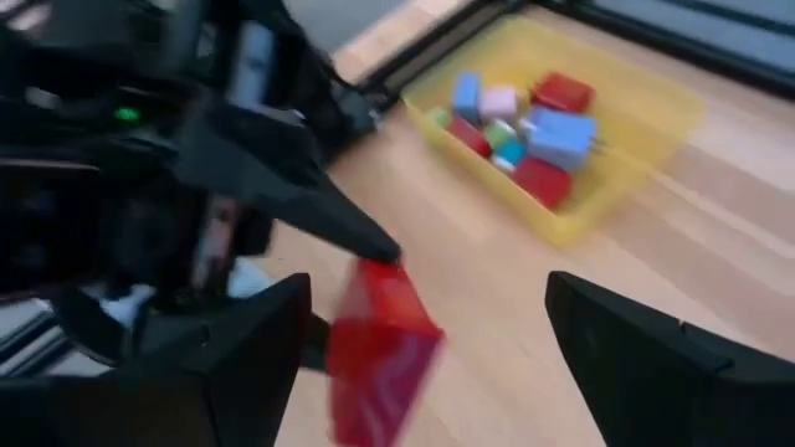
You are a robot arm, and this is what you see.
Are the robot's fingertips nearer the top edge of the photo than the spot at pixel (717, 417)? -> yes
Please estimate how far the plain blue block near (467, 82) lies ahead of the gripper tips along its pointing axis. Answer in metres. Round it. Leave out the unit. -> 0.43
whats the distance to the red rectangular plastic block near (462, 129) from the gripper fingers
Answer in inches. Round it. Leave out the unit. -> 15
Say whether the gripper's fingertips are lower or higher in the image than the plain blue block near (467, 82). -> lower
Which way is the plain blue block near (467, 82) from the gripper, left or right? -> right
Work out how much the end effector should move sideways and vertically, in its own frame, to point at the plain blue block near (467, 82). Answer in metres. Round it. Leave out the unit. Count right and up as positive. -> [0.08, 0.04]
